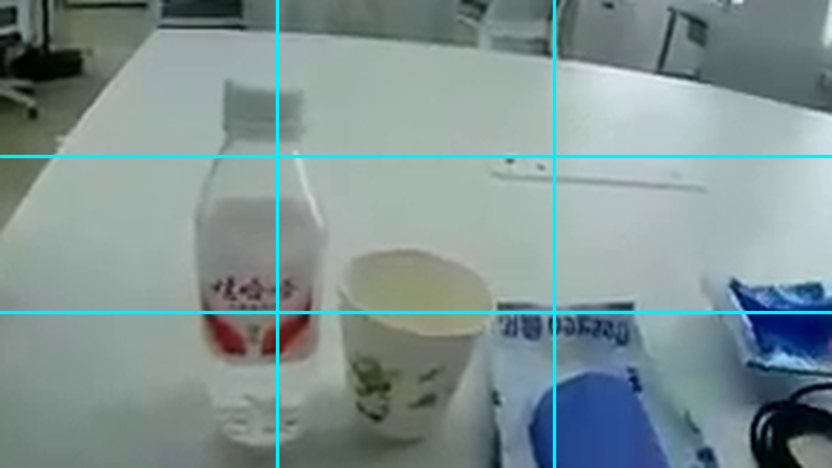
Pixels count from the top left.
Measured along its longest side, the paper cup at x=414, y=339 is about 97 mm.
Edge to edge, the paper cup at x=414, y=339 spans 60 mm.
